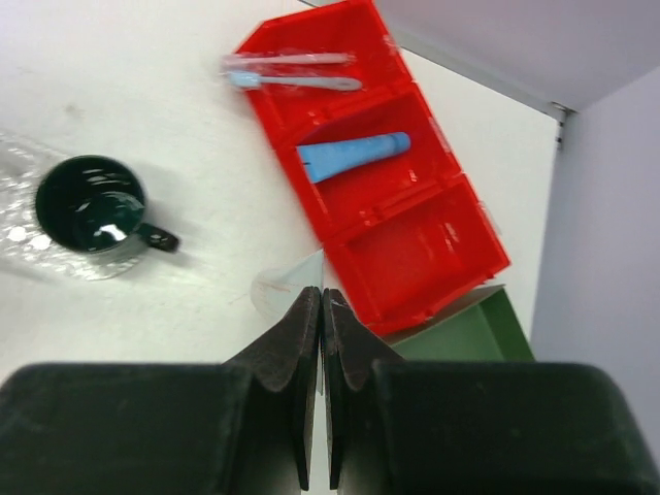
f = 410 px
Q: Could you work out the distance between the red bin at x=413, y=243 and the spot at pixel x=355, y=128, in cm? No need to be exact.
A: 16
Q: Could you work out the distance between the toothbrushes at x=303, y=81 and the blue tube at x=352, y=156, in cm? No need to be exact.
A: 11
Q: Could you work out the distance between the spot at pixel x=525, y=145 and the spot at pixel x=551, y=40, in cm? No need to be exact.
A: 14
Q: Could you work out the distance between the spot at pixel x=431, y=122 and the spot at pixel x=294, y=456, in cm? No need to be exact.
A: 45
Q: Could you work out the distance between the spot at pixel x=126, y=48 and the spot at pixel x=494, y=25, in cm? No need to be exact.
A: 46
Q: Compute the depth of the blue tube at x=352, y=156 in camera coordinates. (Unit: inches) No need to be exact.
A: 19
